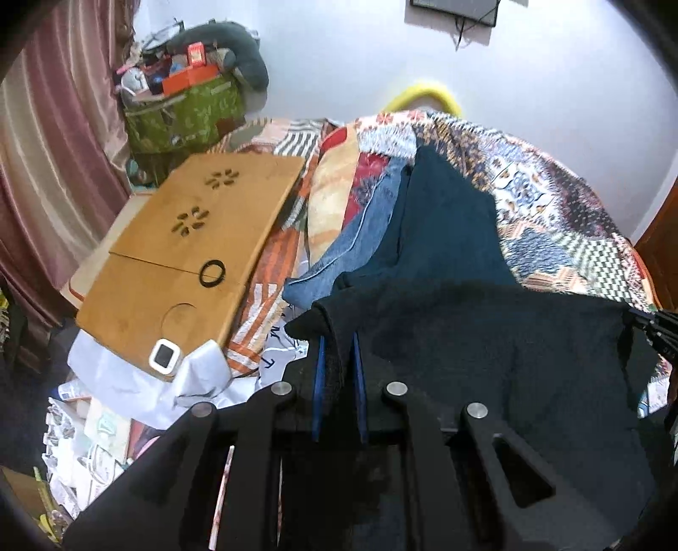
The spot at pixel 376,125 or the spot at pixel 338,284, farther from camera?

The spot at pixel 376,125.

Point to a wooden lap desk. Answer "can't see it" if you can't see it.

186,254

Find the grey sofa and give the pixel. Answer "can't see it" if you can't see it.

can't see it

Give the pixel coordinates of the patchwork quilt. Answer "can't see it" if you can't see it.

551,211

